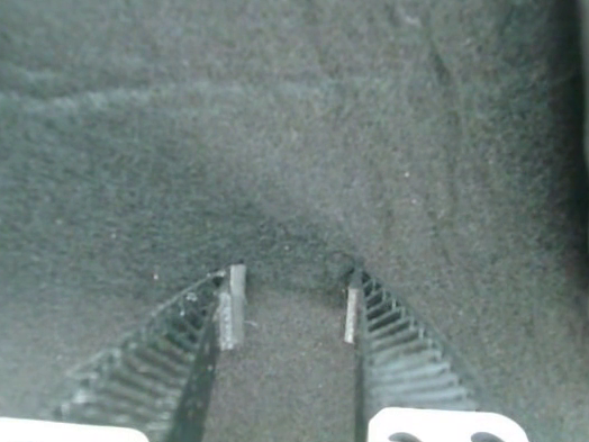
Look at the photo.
What's the straight distance from the dark table cloth at <274, 106> over to the spot at <261, 47>?
=> 1.7 centimeters.
What's the distance from my viewpoint to the dark table cloth at <274, 106>?
Options: 15.0 centimeters | 51.9 centimeters | 27.9 centimeters
=> 15.0 centimeters
distance from camera to the spot at <382, 26>?
Options: 23.6 centimeters | 14.5 centimeters | 38.5 centimeters | 62.6 centimeters
=> 14.5 centimeters
How far off is the spot at <19, 227> from whoever took this picture?
Options: 8.2 centimeters | 16.0 centimeters | 4.2 centimeters
=> 16.0 centimeters
is the spot at <398, 171> further away than 7.8 centimeters from cam
Options: Yes | No
=> Yes
Depth estimate for the spot at <380, 60>, please.
Options: 14.7 centimeters | 8.5 centimeters
=> 14.7 centimeters
what depth is the spot at <261, 47> at
Options: 14.7 centimeters | 6.8 centimeters | 10.0 centimeters
=> 14.7 centimeters
Say the depth of the spot at <528, 23>.
Options: 14.4 centimeters | 9.2 centimeters
=> 14.4 centimeters
